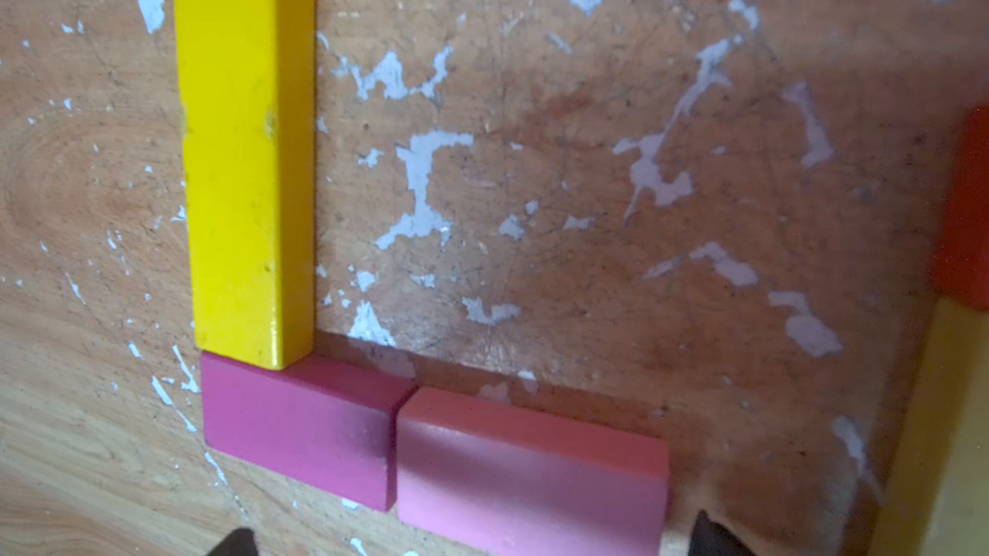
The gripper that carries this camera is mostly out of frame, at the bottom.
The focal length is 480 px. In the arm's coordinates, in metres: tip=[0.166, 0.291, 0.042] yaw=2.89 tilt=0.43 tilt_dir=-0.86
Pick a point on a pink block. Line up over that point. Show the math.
Pink block: pixel (545, 490)
Where the gripper would land: (504, 505)
Error right in the picture ≈ 0.009 m
Error up in the picture ≈ 0.005 m
Picture right, in the arm's axes = (cos(yaw), sin(yaw)) = (cos(2.89), sin(2.89)) = (-0.969, 0.249)
Picture up, in the arm's axes = (-sin(yaw), cos(yaw)) = (-0.249, -0.969)
Move = error right × picture right + error up × picture up = 0.009 × (-0.969, 0.249) + 0.005 × (-0.249, -0.969) = (-0.010, -0.003) m
New position = tip + move = (0.166, 0.291) + (-0.010, -0.003) = (0.156, 0.288) m
Length of the move = √((-0.010)² + (-0.003)²) = 0.010 m
Lined up before moving (within 0.02 m)? 0.010 < 0.02, so yes
